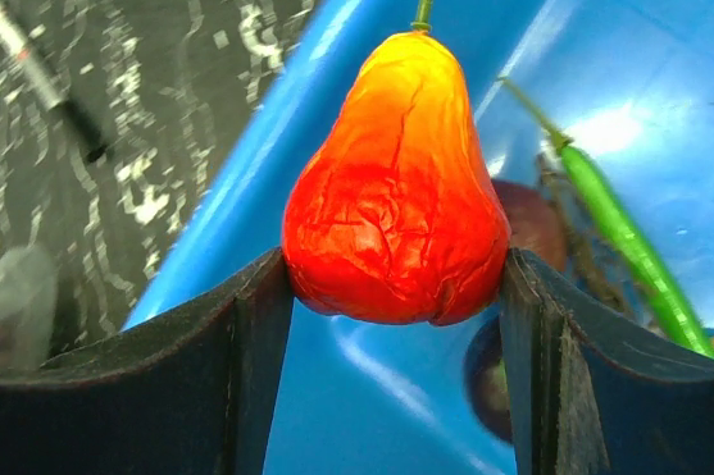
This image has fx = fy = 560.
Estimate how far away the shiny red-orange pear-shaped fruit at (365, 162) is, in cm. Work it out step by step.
Actual span ≈ 4.5 cm
Opposite edges: (296, 181), (476, 132)
Apparent span = √((476 - 296)² + (181 - 132)²) = 187 px
Depth = focal length × actual span / apparent span = 560 × 4.5 / 187 = 13.5 cm
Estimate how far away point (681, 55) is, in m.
0.27
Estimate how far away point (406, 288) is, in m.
0.12
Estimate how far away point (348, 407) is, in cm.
28.5
